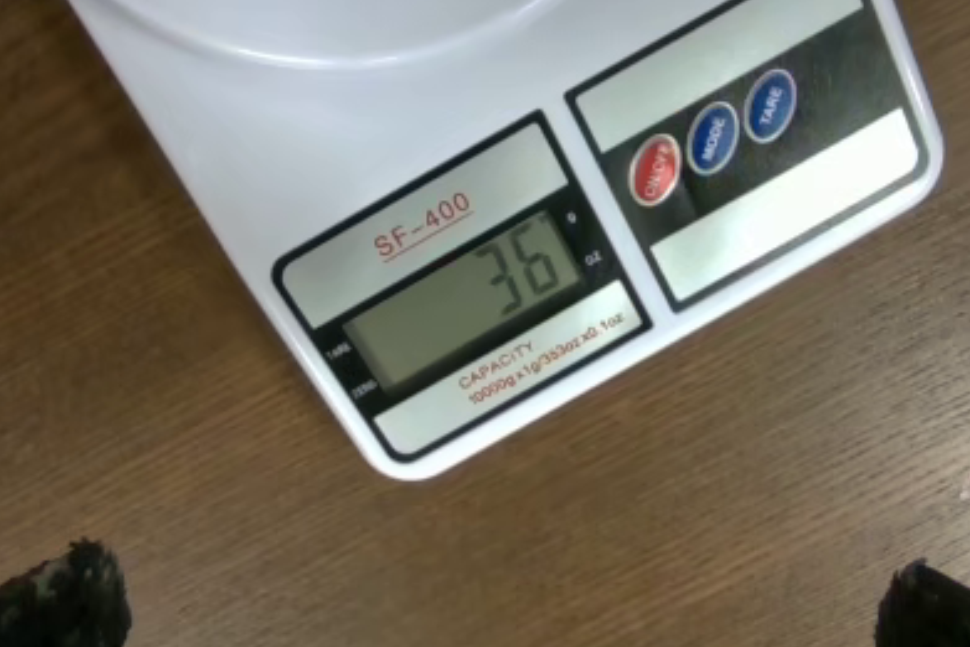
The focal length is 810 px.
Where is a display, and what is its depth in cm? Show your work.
Location: (512, 271)
Opposite edges: (364, 358), (564, 244)
Span in pixels = √((564 − 364)² + (358 − 244)²) = 230 px
Actual span ≈ 5.2 cm
Depth = focal length × actual span ÷ span in pixels = 810 × 5.2 ÷ 230 = 18.3 cm
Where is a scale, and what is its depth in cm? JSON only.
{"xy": [534, 127], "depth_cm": 17.2}
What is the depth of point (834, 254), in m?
0.20
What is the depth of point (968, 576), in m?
0.22
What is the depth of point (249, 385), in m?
0.20
